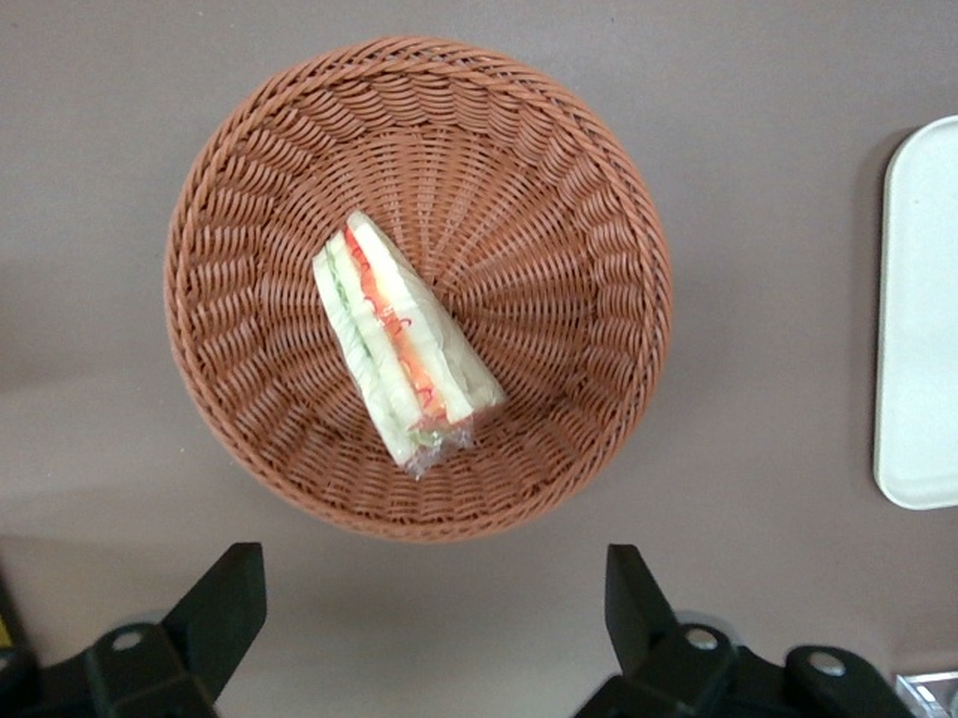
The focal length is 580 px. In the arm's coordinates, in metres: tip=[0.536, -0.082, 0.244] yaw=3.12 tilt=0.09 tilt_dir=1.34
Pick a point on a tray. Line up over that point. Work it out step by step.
Tray: at (916, 314)
Spot straight below the gripper: (460, 414)
Offset right in the image ≈ 0.300 m
Offset up in the image ≈ 0.024 m
Image right, in the arm's axes = (cos(yaw), sin(yaw)) = (cos(3.12), sin(3.12)) = (-1.000, 0.022)
Image up, in the arm's axes = (-sin(yaw), cos(yaw)) = (-0.022, -1.000)
Move = offset right · image right + offset up · image up = 0.300 · (-1.000, 0.022) + 0.024 · (-0.022, -1.000) = (-0.301, -0.017) m
Goal = tip + move = (0.536, -0.082) + (-0.301, -0.017) = (0.235, -0.099) m
Distance to move = √((-0.301)² + (-0.017)²) = 0.301 m
Lined up already (within 0.02 m)? 0.301 ≥ 0.02, so no
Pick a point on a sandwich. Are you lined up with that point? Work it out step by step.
Sandwich: at (401, 341)
Spot straight below the gripper: (460, 414)
Offset right in the image ≈ -0.031 m
Offset up in the image ≈ 0.030 m
Image right, in the arm's axes = (cos(yaw), sin(yaw)) = (cos(3.12), sin(3.12)) = (-1.000, 0.022)
Image up, in the arm's axes = (-sin(yaw), cos(yaw)) = (-0.022, -1.000)
Move = offset right · image right + offset up · image up = -0.031 · (-1.000, 0.022) + 0.030 · (-0.022, -1.000) = (0.030, -0.031) m
Goal = tip + move = (0.536, -0.082) + (0.030, -0.031) = (0.566, -0.113) m
Distance to move = √(0.030² + (-0.031)²) = 0.043 m
Lined up (within 0.02 m)? 0.043 ≥ 0.02, so no
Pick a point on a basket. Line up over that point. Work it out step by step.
Basket: at (487, 247)
Spot straight below the gripper: (460, 414)
Offset right in the image ≈ 0.012 m
Offset up in the image ≈ 0.072 m
Image right, in the arm's axes = (cos(yaw), sin(yaw)) = (cos(3.12), sin(3.12)) = (-1.000, 0.022)
Image up, in the arm's axes = (-sin(yaw), cos(yaw)) = (-0.022, -1.000)
Move = offset right · image right + offset up · image up = 0.012 · (-1.000, 0.022) + 0.072 · (-0.022, -1.000) = (-0.014, -0.072) m
Goal = tip + move = (0.536, -0.082) + (-0.014, -0.072) = (0.522, -0.154) m
Distance to move = √((-0.014)² + (-0.072)²) = 0.073 m
Lined up already (within 0.02 m)? 0.073 ≥ 0.02, so no
